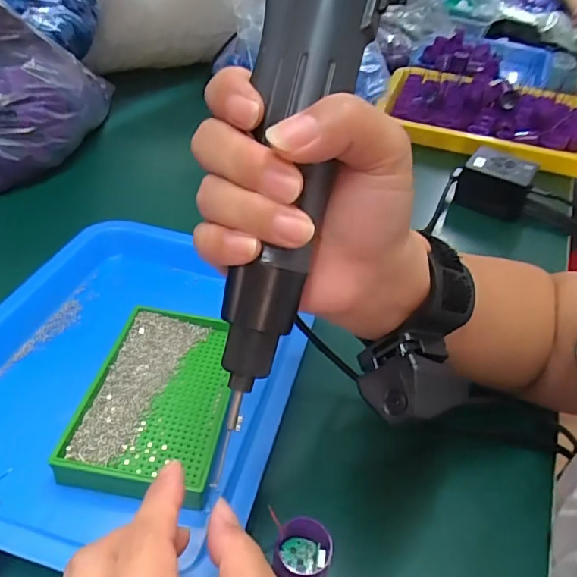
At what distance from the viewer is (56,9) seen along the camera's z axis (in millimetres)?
620

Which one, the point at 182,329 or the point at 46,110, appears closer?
the point at 182,329

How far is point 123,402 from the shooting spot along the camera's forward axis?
0.326m

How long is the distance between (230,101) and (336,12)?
2.09 inches

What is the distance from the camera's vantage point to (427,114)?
776 mm

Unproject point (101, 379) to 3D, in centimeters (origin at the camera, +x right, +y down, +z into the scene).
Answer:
(-12.6, 6.1, 33.5)

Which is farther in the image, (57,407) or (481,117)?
(481,117)

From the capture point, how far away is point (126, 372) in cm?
34.3

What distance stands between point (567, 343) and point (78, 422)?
1.012 feet

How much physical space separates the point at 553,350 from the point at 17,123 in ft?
1.687

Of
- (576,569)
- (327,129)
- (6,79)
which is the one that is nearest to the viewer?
(327,129)

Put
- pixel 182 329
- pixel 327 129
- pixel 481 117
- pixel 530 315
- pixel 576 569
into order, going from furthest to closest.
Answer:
1. pixel 481 117
2. pixel 182 329
3. pixel 530 315
4. pixel 576 569
5. pixel 327 129

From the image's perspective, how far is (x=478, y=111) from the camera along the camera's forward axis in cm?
80.4

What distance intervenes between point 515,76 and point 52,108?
109.2cm

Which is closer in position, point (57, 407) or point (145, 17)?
point (57, 407)

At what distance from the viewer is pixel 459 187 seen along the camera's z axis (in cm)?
63.7

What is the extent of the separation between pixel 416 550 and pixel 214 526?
157mm

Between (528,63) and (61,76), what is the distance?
112.7 cm

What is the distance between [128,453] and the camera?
29.9 cm

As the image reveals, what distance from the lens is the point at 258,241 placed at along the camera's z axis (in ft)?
0.604

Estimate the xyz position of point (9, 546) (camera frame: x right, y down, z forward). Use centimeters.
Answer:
(-13.7, 12.7, 24.5)

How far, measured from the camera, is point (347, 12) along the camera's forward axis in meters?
0.189

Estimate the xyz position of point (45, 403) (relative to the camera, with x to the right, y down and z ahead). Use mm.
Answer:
(-168, 80, 344)
